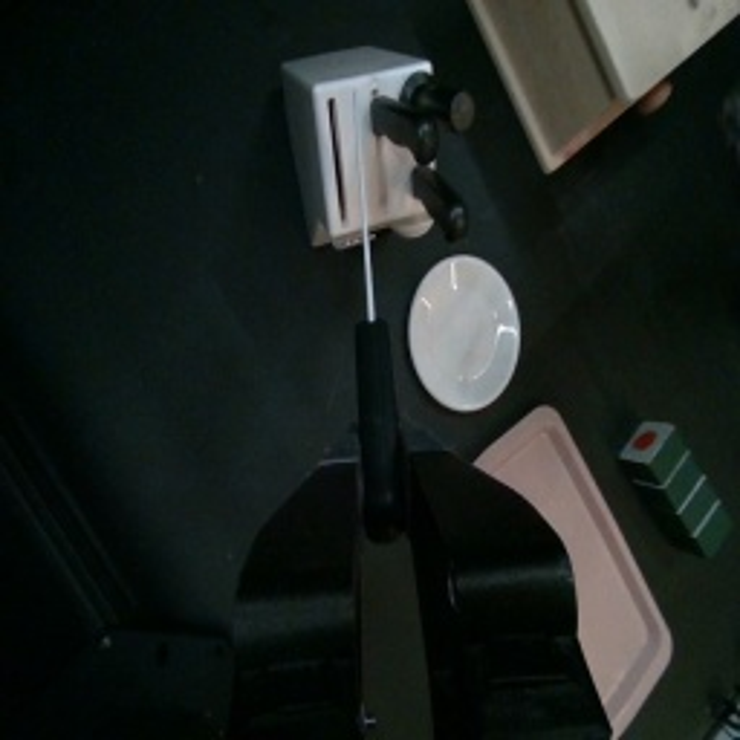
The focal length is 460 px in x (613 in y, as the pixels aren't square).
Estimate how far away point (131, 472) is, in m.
0.339
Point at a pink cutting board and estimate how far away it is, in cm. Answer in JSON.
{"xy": [594, 568], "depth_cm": 38.9}
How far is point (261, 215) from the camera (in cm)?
35.6
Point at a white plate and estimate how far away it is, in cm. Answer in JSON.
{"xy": [466, 328], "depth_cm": 37.4}
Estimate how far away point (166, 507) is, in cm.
34.2
